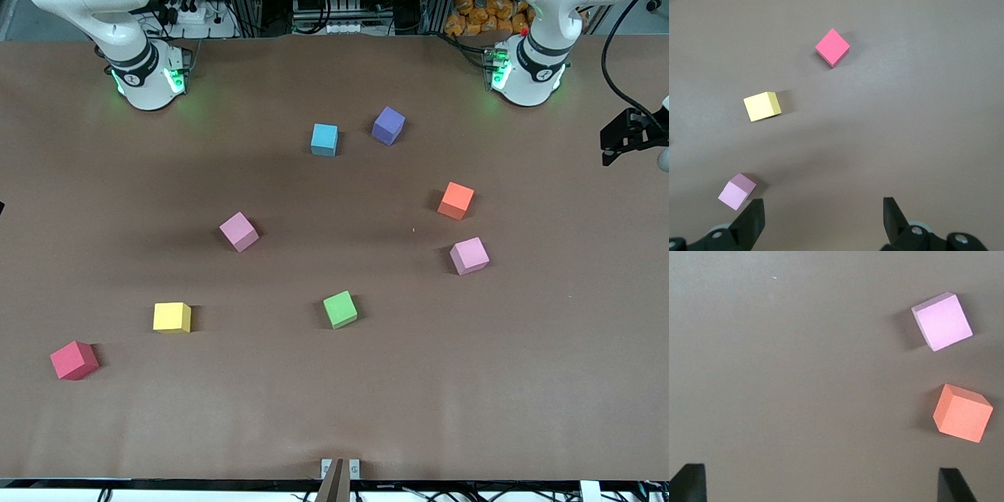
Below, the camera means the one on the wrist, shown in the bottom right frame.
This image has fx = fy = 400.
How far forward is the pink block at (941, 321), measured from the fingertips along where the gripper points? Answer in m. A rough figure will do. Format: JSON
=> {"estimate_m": 0.39}
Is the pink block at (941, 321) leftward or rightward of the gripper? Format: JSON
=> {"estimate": "right"}
